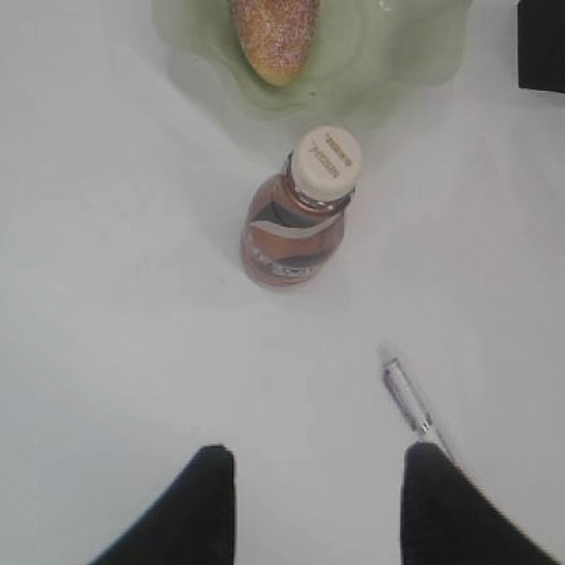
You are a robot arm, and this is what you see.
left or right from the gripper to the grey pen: Right.
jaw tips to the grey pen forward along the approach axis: 0.314 meters.
